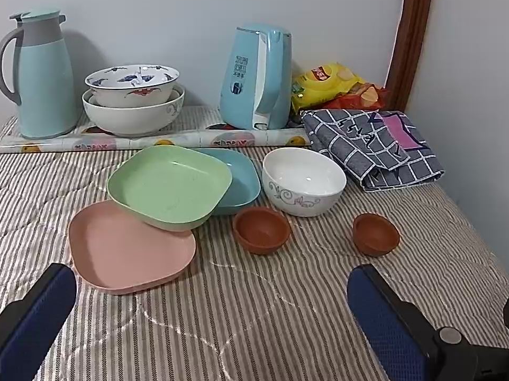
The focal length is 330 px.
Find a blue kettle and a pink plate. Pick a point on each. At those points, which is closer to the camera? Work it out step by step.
Blue kettle: at (257, 79), depth ≈ 57.1 cm
Pink plate: at (119, 253), depth ≈ 37.1 cm
Compare the depths: 37.1 < 57.1
Closer: pink plate
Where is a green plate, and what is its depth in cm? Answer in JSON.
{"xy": [172, 186], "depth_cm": 42.9}
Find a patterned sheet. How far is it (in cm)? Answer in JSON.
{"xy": [237, 370], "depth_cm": 26.8}
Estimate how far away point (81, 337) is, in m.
0.278
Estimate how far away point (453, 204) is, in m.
0.506
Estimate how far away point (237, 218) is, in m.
0.400
